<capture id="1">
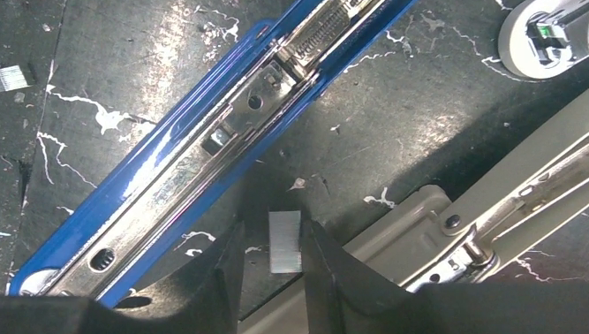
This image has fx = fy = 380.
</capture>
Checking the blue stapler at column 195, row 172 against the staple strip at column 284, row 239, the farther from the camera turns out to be the staple strip.
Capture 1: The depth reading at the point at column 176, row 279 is 8.6 centimeters.
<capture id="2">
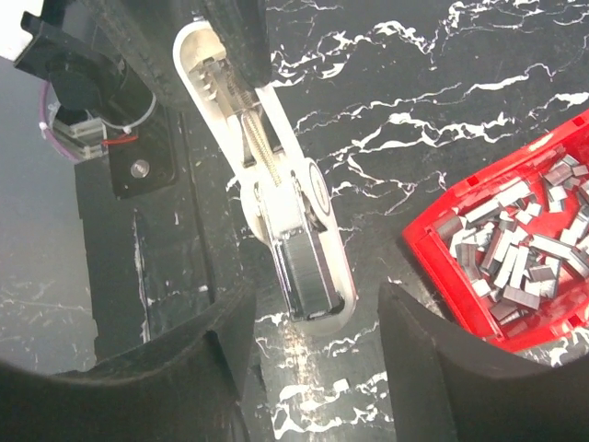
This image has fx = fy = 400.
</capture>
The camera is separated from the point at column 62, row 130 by 46.5 centimeters.
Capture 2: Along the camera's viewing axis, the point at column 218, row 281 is 38.7 centimeters out.
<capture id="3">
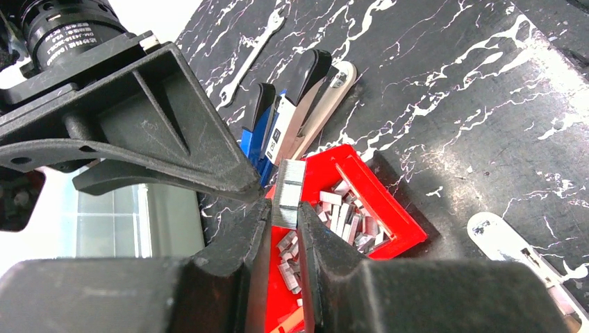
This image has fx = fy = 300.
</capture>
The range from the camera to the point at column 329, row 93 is 35.9 centimeters.
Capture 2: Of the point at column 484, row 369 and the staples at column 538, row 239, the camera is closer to the point at column 484, row 369.
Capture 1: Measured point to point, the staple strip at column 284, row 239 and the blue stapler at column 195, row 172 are 5.3 centimeters apart.
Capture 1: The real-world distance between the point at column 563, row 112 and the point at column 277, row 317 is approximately 13.0 centimeters.
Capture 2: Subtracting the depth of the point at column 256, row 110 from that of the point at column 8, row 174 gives 32.8 centimeters.
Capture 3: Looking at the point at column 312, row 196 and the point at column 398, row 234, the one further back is the point at column 312, row 196.
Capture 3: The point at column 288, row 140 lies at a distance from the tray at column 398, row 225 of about 16.8 centimeters.
